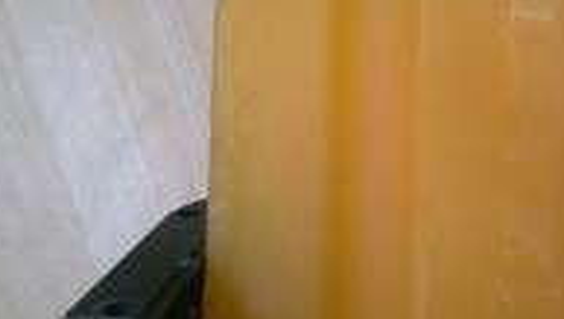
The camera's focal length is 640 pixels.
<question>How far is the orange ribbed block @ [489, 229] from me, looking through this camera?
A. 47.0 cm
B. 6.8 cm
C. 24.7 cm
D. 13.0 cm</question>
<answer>B</answer>
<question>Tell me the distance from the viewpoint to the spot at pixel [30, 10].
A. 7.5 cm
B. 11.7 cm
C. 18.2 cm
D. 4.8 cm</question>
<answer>C</answer>
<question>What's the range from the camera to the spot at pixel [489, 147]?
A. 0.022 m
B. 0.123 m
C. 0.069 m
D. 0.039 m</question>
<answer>C</answer>
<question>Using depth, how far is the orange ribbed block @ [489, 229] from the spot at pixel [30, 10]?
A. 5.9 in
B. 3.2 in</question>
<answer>A</answer>
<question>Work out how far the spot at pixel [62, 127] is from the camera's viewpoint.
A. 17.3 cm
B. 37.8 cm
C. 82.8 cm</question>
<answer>A</answer>
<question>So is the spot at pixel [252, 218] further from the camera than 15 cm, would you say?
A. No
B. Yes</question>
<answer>A</answer>
